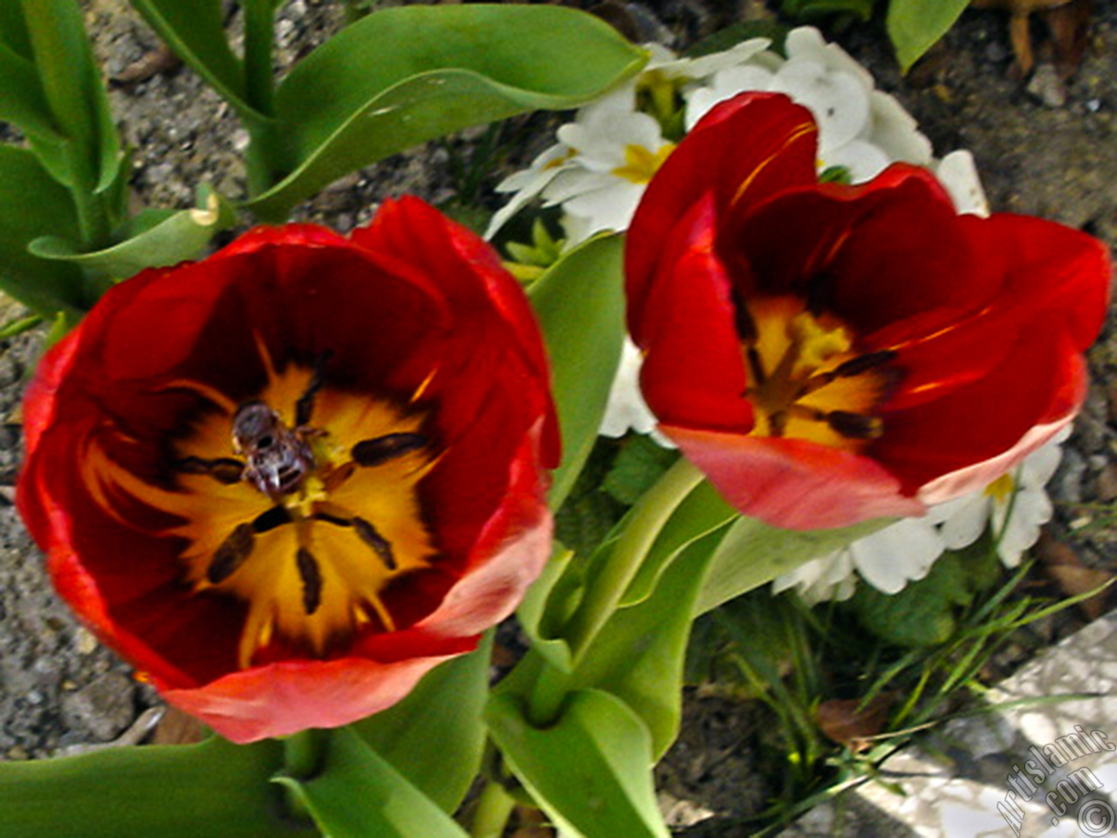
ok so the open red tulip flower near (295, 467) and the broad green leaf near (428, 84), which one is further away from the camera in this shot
The broad green leaf is deeper.

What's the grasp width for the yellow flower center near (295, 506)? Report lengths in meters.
0.054 meters, roughly.

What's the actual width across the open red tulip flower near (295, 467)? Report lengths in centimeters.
Close to 7.8 centimeters.

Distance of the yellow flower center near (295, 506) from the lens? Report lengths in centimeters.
Close to 30.6 centimeters.

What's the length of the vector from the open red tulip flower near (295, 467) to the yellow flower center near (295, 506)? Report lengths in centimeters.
That's roughly 2.1 centimeters.

